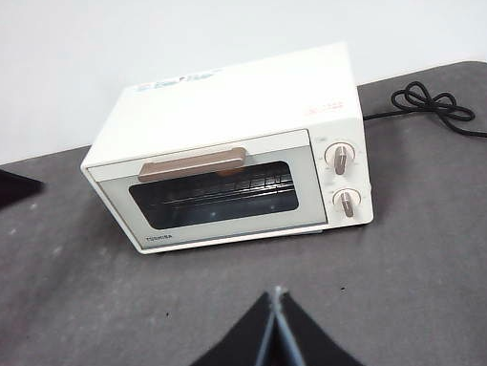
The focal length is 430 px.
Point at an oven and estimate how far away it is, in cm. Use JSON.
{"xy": [234, 152], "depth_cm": 51.5}
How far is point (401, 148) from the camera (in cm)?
75.5
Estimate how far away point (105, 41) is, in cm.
84.6
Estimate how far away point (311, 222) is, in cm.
61.5
